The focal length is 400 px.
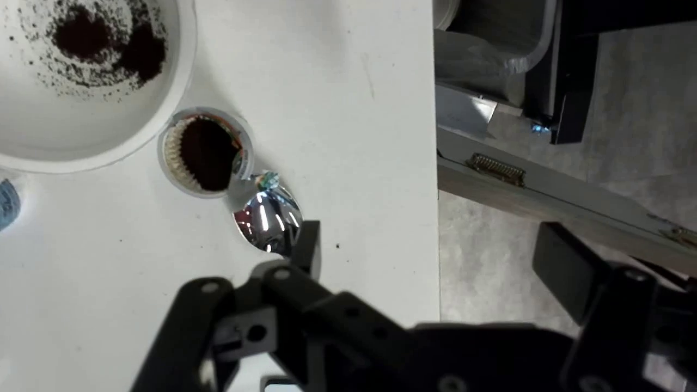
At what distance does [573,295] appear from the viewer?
13.4 centimetres

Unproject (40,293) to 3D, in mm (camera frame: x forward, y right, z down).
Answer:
(288, -224, 69)

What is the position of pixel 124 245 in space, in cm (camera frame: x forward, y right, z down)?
(28.1, -16.0, 3.4)

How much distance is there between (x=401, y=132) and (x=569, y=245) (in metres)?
0.151

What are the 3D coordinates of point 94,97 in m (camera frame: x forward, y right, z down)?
(0.247, -0.159, -0.062)

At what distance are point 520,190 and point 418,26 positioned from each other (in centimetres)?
18.0

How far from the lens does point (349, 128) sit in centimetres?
26.7

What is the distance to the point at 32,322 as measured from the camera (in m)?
0.294

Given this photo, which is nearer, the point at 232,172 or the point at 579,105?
the point at 232,172

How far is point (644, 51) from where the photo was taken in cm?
114.2

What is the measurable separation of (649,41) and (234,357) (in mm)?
1435

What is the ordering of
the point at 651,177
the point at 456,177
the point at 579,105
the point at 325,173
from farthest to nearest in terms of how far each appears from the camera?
the point at 651,177 > the point at 579,105 > the point at 456,177 > the point at 325,173

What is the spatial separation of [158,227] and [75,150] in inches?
3.13

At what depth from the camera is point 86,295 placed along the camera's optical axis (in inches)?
11.43

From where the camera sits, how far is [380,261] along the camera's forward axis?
0.296 meters

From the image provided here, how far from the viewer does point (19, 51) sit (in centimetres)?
24.2

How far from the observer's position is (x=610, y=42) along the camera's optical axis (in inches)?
44.46

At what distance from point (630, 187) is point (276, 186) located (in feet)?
4.458

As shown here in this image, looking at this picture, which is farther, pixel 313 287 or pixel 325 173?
pixel 325 173

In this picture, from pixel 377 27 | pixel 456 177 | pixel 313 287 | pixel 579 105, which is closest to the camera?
pixel 313 287

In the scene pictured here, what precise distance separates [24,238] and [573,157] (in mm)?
1315

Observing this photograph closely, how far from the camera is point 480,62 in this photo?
1.796ft

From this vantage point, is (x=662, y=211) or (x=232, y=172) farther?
(x=662, y=211)
